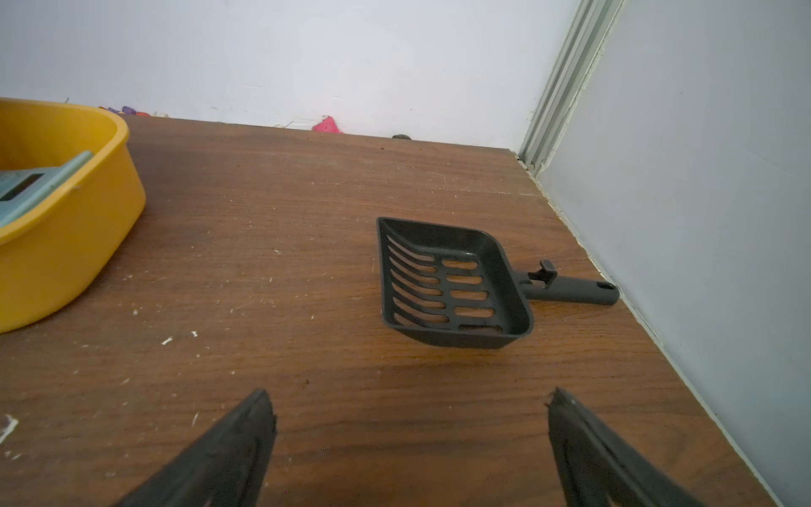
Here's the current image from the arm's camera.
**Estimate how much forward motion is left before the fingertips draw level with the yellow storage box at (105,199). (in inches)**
4.8 in or so.

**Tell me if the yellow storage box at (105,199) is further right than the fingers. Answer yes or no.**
No

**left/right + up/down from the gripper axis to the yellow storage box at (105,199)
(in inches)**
Shift 8.1 in left and 1.2 in up.

